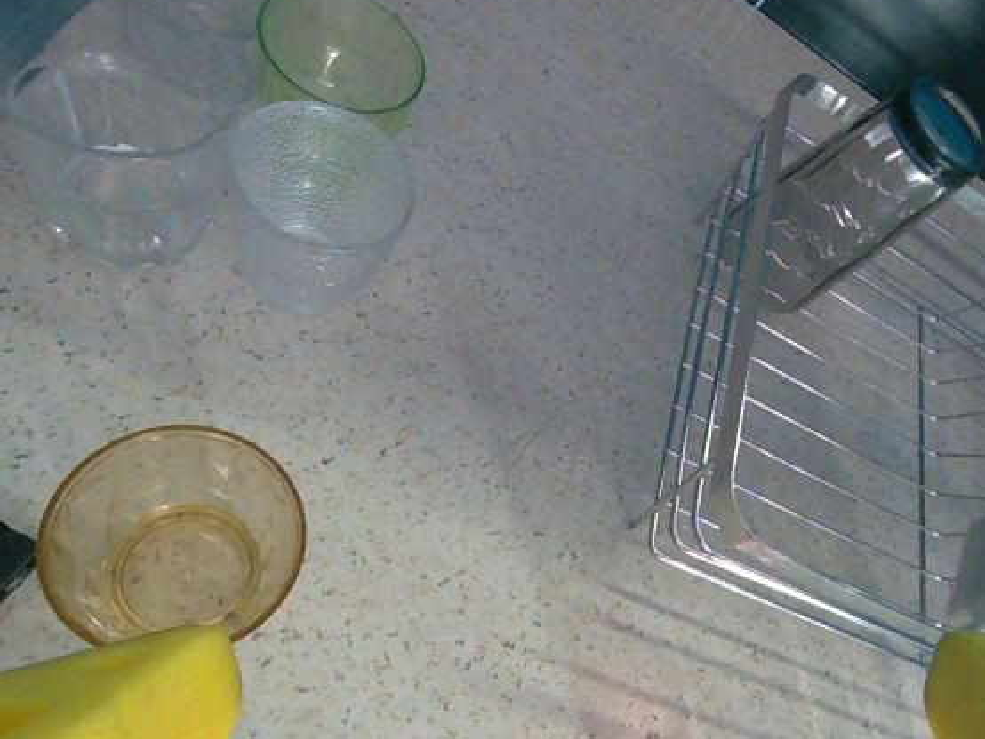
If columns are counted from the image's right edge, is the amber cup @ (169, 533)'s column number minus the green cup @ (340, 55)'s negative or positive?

positive

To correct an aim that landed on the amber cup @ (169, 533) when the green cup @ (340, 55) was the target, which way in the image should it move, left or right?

right

